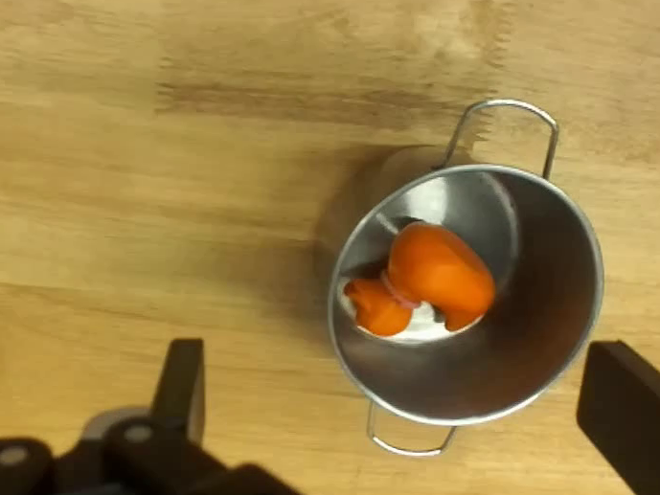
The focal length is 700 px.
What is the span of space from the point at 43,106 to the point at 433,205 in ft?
0.54

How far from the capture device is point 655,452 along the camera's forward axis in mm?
136

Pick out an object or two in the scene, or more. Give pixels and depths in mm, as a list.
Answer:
- rubber duck (443, 271): 275 mm
- pot (550, 297): 288 mm

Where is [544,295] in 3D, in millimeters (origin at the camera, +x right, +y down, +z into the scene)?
(85, 20, 291)

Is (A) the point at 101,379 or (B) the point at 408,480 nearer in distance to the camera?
(A) the point at 101,379

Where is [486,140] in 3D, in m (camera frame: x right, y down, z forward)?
(0.064, -0.044, 0.303)

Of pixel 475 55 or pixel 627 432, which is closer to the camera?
pixel 627 432

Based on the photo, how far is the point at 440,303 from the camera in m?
0.28

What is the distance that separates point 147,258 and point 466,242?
0.14m

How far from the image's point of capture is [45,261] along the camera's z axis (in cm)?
29.5

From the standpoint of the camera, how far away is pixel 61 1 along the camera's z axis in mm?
268

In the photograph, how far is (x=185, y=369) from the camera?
0.445ft

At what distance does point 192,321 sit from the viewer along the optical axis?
31.1cm

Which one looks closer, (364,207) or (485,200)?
(364,207)

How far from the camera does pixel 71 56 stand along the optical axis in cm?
27.3

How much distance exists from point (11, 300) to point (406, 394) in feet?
0.58

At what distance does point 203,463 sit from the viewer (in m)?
0.10

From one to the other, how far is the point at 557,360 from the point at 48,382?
0.22 m
